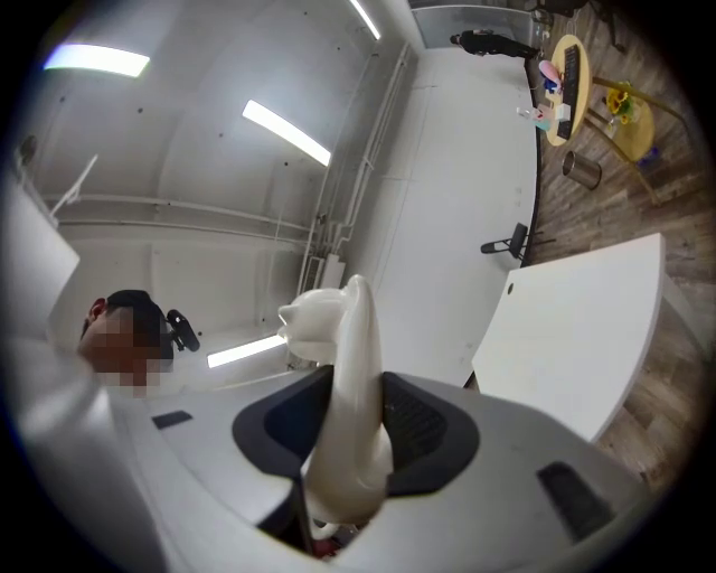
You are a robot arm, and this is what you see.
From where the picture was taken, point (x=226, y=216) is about 1.738 metres away.
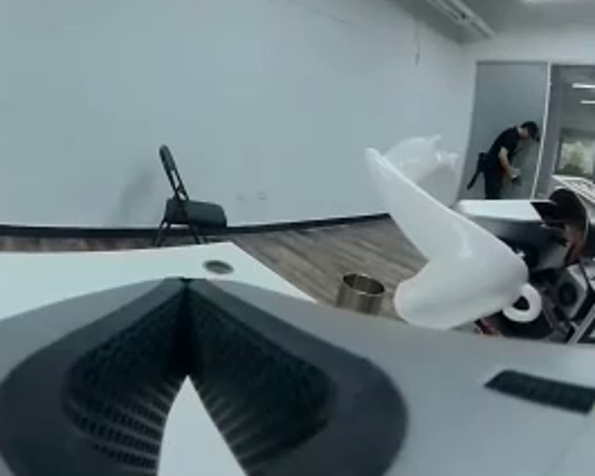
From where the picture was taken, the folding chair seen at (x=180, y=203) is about 1.980 metres away.
